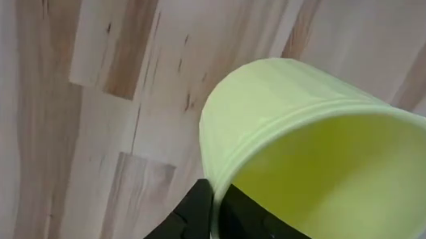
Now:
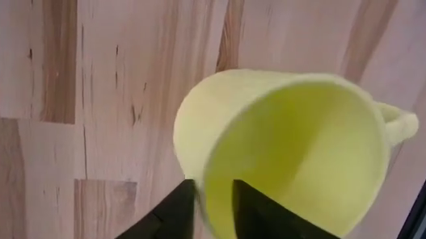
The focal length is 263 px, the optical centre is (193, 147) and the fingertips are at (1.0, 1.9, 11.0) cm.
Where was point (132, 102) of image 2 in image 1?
[189, 90]
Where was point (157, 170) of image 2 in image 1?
[197, 159]
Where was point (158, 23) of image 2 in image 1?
[230, 18]
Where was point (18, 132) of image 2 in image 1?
[81, 98]
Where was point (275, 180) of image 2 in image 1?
[310, 186]
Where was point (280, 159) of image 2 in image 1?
[322, 169]
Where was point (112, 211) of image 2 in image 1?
[147, 189]
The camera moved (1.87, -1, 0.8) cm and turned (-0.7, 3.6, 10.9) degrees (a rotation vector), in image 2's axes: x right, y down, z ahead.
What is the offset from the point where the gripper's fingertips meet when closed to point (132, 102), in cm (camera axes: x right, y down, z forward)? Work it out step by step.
In image 1: (189, 90)
Lens distortion: small
Without the rotation = (189, 90) rotated by (0.7, -3.6, -10.9) degrees = (161, 90)
Disparity in x = 161 - 132 = 29 px
Pixels from centre = 161 - 193 = -32 px
Depth = (focal length * move right - pixels from centre * move ahead) / disparity = (263 * 1.87 - (-32) * 0.8) / 29 = (491.81 - (-25.6)) / 29 = 517.41 / 29 = 17.8 cm
Right of the camera = (x - centre x) * depth / focal length = (132 - 193) * 17.8 / 263 = -4.1 cm
Down from the camera = (y - centre y) * depth / focal length = (102 - 147) * 17.8 / 263 = -3.0 cm
Offset = (right, down, depth) - fingertips = (-4.1, -3.0, 17.8) - (1.0, 1.9, 11.0) = (-5.1, -4.9, 6.8) cm
Between the fingers? no
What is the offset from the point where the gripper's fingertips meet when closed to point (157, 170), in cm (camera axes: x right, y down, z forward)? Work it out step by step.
In image 1: (197, 159)
Lens distortion: small
Without the rotation = (197, 159) rotated by (0.7, -3.6, -10.9) degrees = (182, 156)
Disparity in x = 182 - 157 = 25 px
Pixels from centre = 182 - 193 = -11 px
Depth = (focal length * move right - pixels from centre * move ahead) / disparity = (263 * 1.87 - (-11) * 0.8) / 25 = (491.81 - (-8.8)) / 25 = 500.61 / 25 = 20.0 cm
Right of the camera = (x - centre x) * depth / focal length = (157 - 193) * 20.0 / 263 = -2.7 cm
Down from the camera = (y - centre y) * depth / focal length = (170 - 147) * 20.0 / 263 = 1.7 cm
Offset = (right, down, depth) - fingertips = (-2.7, 1.7, 20.0) - (1.0, 1.9, 11.0) = (-3.7, -0.2, 9.0) cm
Between the fingers? no
